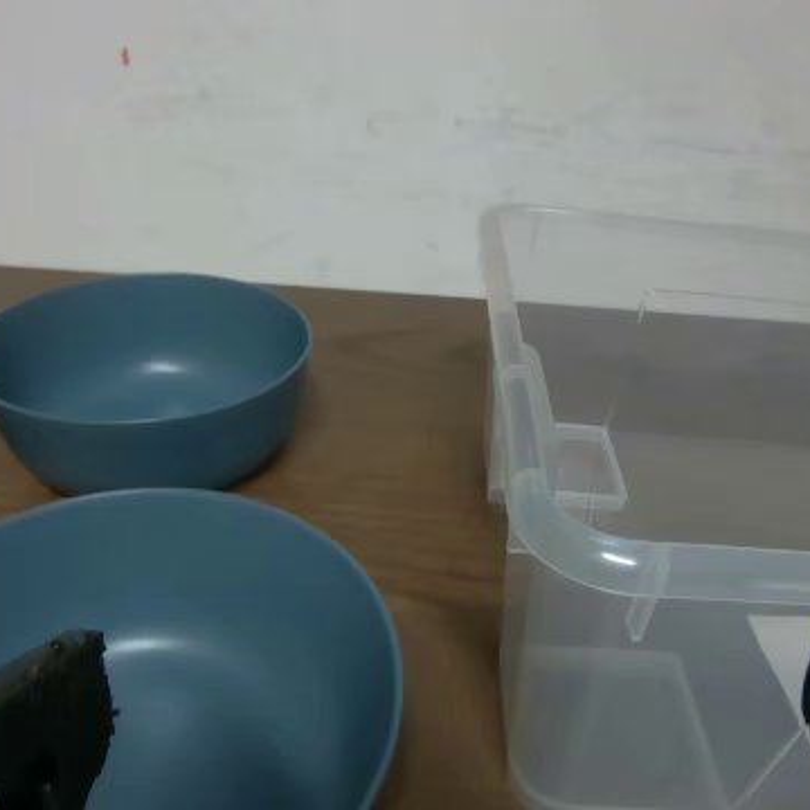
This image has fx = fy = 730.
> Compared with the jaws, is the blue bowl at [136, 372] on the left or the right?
left
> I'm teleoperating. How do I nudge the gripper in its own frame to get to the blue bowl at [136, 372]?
left by 7.3 inches / down by 4.1 inches / forward by 13.1 inches
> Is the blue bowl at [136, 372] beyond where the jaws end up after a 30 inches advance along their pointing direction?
no
